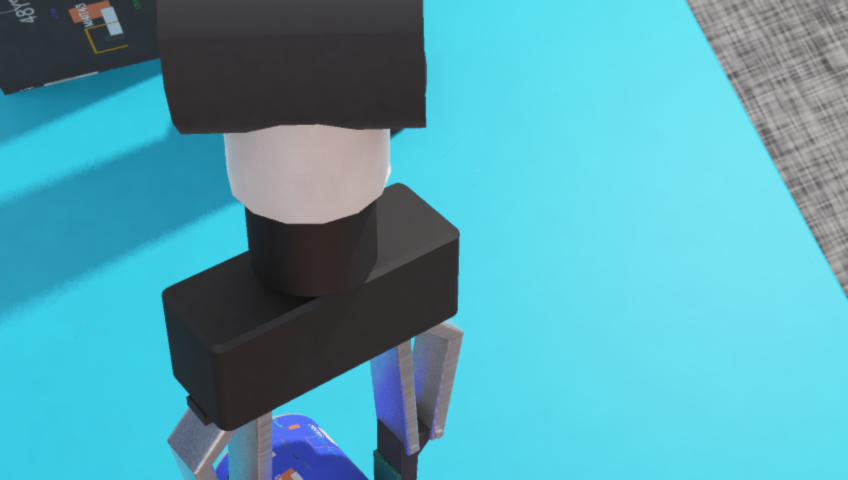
Assess if the spot at (213, 5) is at a larger distance from the camera than the spot at (183, 441).
(A) Yes
(B) No
(B)

Find the distance between the spot at (146, 23) and the spot at (413, 417).
(A) 79.8 inches
(B) 21.8 inches
(C) 152.5 inches
(D) 41.8 inches
(B)

How far from the camera would you say the spot at (554, 110) is?
(A) 184.5 inches
(B) 368.0 inches
(C) 46.4 inches
(D) 92.5 inches
(C)

How far back from the lens is the spot at (365, 373)?
(A) 43.4 inches
(B) 61.6 inches
(A)

camera to the spot at (413, 417) distance pls
(A) 27.2 inches
(B) 38.7 inches
(A)

Depth to the spot at (13, 38), please.
(A) 44.0 inches
(B) 66.6 inches
(A)

How far does the camera sit from the spot at (146, 23)?
(A) 82.5 inches
(B) 45.1 inches
(C) 24.7 inches
(D) 13.5 inches
(B)

